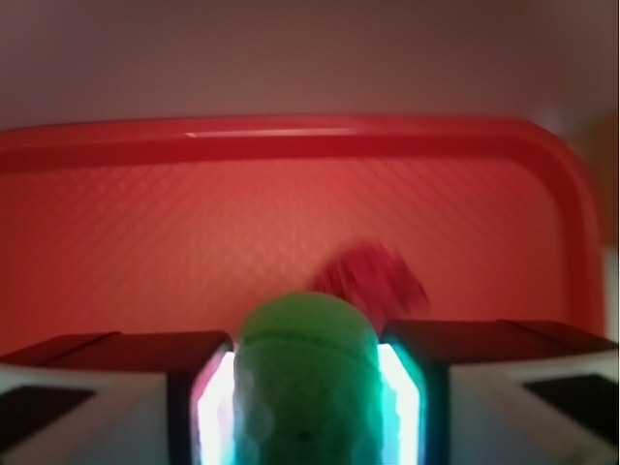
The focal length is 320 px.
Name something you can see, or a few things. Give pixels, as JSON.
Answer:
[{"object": "green ball", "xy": [308, 377]}, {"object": "tray floor", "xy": [193, 242]}]

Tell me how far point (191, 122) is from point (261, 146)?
4.3 cm

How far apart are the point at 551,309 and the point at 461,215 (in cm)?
8.4

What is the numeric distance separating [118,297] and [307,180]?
0.125m

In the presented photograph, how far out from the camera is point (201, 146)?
0.603 feet

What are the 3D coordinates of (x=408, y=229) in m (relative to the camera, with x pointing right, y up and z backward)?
(0.067, 0.005, -0.186)

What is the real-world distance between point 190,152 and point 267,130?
0.154ft

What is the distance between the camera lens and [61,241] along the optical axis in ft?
0.572

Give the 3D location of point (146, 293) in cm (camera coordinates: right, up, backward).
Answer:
(-8.2, -3.1, -17.4)

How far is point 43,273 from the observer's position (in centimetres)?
17.2

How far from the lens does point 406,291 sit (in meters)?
0.181

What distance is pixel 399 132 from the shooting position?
0.186 meters

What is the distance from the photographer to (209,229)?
0.182 metres

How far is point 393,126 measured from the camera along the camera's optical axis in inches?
7.32

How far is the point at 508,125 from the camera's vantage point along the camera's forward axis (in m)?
0.186
